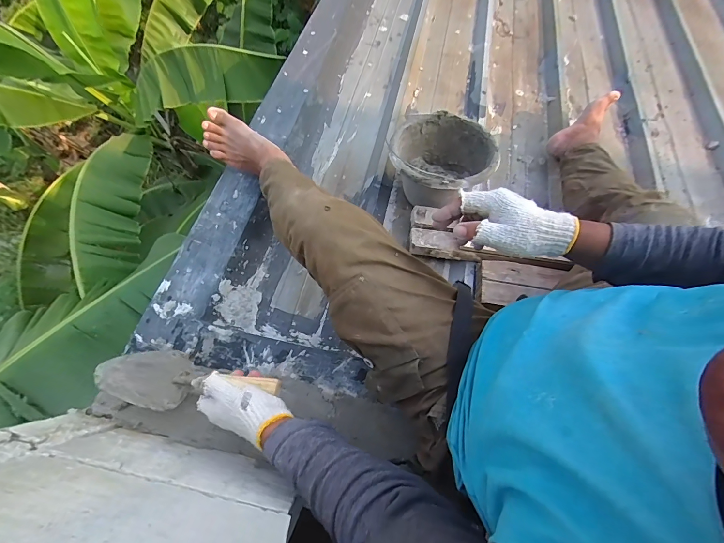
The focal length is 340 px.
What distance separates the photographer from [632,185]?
73.1 centimetres

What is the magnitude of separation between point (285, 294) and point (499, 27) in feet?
4.72

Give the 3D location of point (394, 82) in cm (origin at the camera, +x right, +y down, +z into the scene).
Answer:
(11.0, -64.7, 116.1)

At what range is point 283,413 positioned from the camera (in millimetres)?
460

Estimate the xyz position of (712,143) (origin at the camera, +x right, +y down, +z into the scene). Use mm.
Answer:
(1116, -409, 1080)

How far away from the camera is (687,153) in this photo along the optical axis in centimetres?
106.1

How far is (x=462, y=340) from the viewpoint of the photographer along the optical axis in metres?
0.47

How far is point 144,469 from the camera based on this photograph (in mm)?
415

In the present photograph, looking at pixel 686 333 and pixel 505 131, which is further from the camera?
pixel 505 131

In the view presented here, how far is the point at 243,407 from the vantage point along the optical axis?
0.44 m

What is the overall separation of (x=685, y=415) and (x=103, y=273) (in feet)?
7.11

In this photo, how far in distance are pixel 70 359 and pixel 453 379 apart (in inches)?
66.55

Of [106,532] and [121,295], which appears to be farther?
[121,295]

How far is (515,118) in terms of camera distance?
3.713ft

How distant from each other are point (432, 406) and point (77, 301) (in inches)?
72.74

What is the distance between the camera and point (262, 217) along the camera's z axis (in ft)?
2.69

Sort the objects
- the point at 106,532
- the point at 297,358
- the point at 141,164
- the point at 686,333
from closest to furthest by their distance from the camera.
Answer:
the point at 686,333
the point at 106,532
the point at 297,358
the point at 141,164

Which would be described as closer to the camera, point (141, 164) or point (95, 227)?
point (95, 227)

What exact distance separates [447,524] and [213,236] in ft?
2.22

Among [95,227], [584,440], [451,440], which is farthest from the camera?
[95,227]

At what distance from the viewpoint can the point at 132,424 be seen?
1.781 feet

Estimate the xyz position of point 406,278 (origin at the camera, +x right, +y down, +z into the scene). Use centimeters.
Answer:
(6.0, 0.9, 46.1)

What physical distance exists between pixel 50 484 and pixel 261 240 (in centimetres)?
55.2
